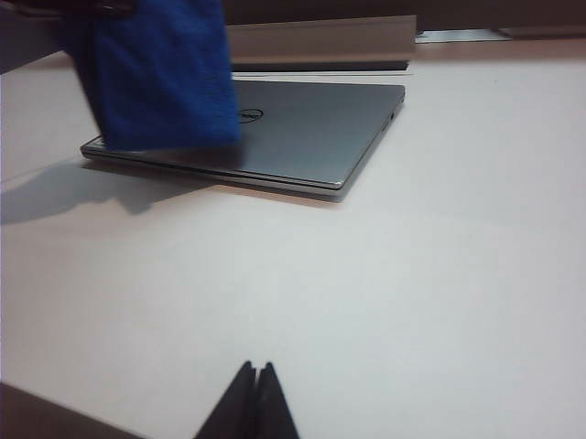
Please compare the surface at <342, 219> and the laptop near <311, 136> and say which is nearer to the camera. The nearer one is the surface at <342, 219>.
please estimate depth for the surface at <512, 377> Its depth is about 21 cm.
What's the distance between the surface at <330, 359> and the small round logo near <248, 114>? approx 34 cm
Which object lies further away from the lens, the rag near <155, 78> or the surface at <63, 190>? That would be the surface at <63, 190>.
What's the distance to the small round logo near <248, 114> from the camera position? 50 cm.
